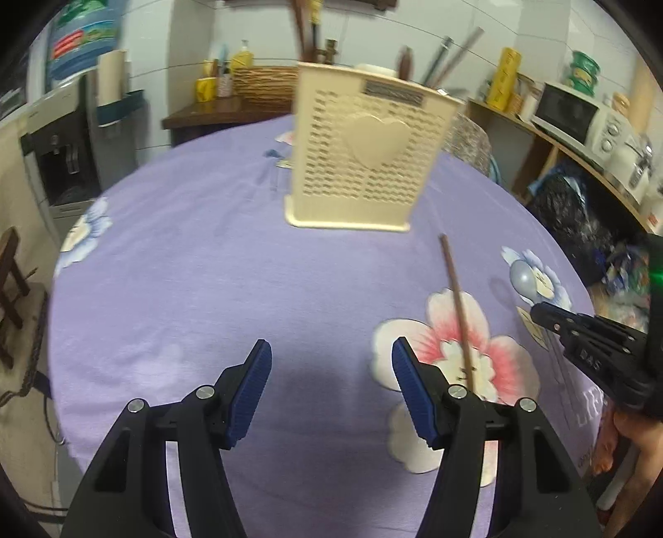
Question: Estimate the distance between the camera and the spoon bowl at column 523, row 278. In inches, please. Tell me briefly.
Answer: Depth: 7.4 inches.

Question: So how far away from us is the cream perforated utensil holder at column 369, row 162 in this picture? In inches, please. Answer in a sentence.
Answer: The cream perforated utensil holder at column 369, row 162 sits about 7.9 inches away.

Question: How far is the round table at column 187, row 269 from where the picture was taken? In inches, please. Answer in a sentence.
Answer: The depth is 7.4 inches.

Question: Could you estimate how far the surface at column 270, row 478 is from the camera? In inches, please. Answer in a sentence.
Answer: The surface at column 270, row 478 sits about 4.1 inches away.

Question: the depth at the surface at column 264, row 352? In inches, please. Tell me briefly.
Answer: Roughly 4.2 inches from the viewpoint.

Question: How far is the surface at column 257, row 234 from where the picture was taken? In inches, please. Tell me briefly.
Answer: 9.1 inches, roughly.

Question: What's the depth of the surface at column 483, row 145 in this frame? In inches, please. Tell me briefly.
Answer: Maybe 28.6 inches.

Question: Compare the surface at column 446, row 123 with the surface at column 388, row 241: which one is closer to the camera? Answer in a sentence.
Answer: The surface at column 446, row 123 is closer to the camera.

